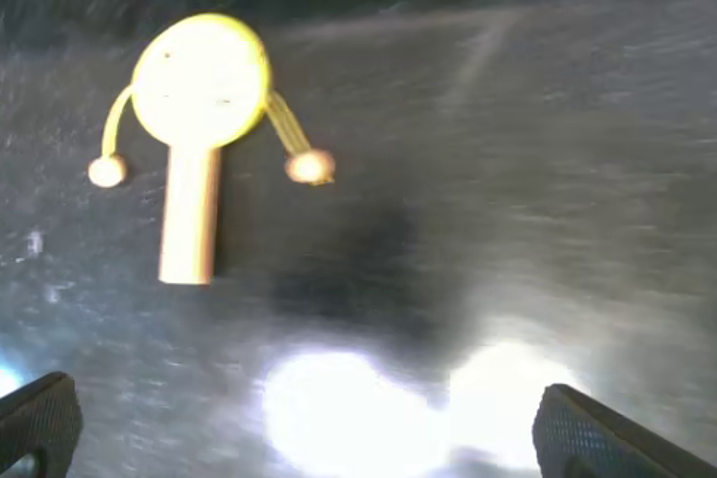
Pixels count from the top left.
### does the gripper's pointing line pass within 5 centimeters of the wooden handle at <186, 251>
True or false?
False.

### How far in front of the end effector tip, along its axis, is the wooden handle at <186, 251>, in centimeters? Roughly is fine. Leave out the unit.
9

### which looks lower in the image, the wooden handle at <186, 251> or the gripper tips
The gripper tips.

